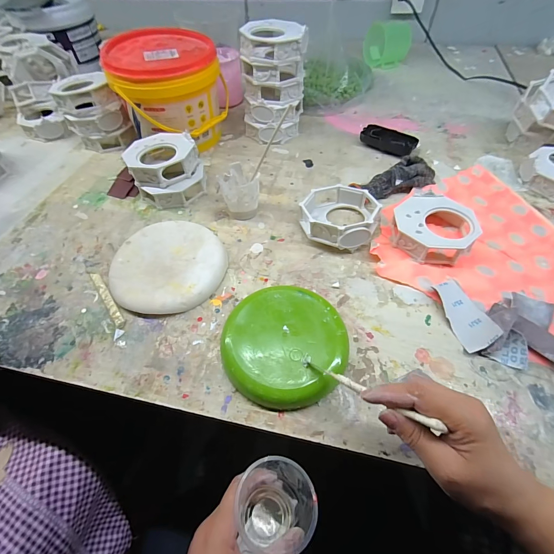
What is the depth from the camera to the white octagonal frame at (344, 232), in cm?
47.8
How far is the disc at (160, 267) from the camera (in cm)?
44.3
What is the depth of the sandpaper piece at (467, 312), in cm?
38.6
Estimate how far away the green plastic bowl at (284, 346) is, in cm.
36.4
